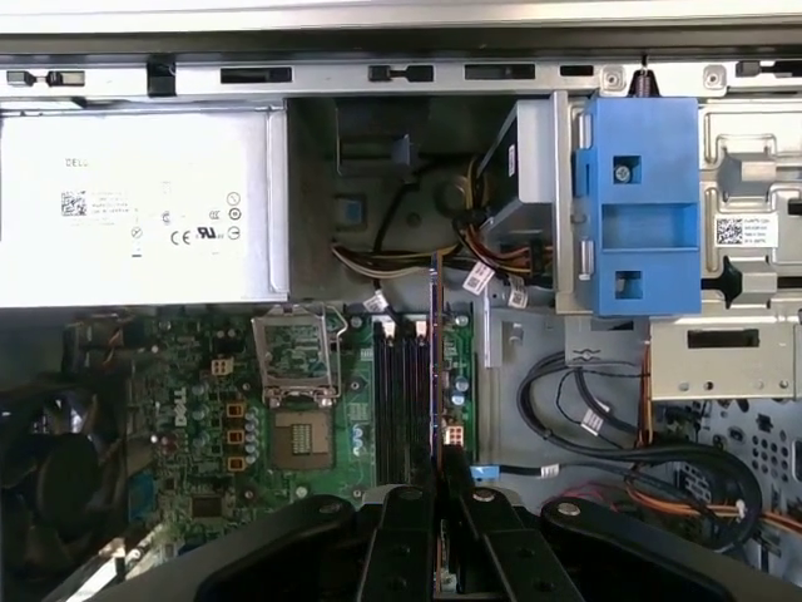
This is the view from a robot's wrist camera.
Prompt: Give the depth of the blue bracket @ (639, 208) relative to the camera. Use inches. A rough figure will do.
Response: 7 inches

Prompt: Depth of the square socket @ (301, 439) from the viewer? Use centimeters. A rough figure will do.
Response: 34 centimeters

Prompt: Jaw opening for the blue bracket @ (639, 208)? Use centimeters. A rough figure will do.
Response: 4 centimeters

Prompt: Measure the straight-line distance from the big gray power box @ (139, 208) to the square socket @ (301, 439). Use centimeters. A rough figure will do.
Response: 20 centimeters

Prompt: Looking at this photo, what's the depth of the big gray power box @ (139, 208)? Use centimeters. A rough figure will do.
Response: 20 centimeters

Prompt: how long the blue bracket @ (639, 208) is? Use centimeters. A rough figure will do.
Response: 8 centimeters

